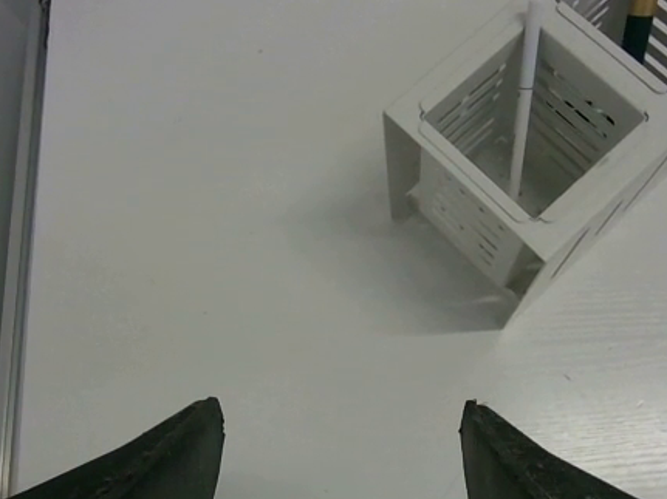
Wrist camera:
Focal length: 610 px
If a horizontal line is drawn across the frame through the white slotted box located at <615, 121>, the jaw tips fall below it.
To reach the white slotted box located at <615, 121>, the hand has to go right.
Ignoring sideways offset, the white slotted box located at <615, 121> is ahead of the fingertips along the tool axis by 7.5 inches.
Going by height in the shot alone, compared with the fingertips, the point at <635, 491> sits lower.
